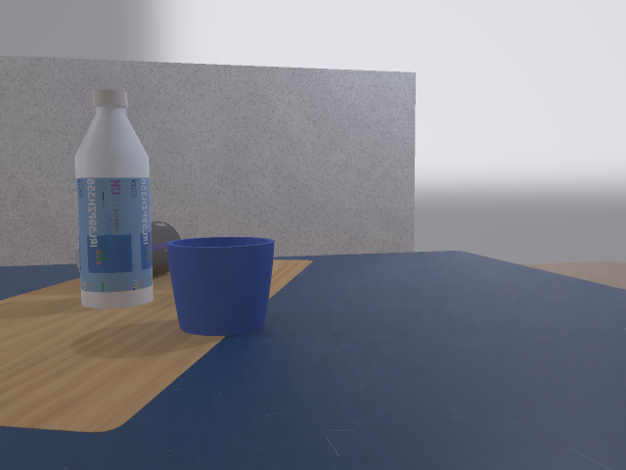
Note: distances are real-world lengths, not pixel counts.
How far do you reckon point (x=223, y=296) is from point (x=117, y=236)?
15.2 cm.

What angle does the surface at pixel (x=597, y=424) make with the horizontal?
0 deg.

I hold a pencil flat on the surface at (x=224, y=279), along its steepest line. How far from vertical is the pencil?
7 deg.

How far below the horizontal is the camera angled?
5 deg.

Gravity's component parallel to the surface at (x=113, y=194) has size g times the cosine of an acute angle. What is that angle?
0 deg.

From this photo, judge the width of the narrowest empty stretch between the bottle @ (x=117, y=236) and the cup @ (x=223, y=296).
7.4 cm.

